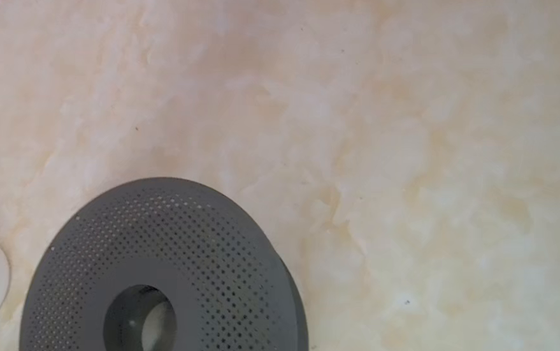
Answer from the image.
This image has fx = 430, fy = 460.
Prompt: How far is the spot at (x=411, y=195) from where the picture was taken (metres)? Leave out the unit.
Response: 0.335

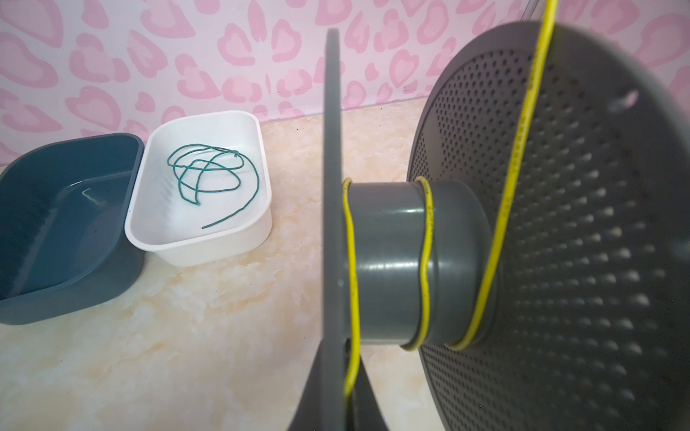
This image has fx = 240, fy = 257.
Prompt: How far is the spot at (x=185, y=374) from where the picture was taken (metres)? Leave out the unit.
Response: 0.245

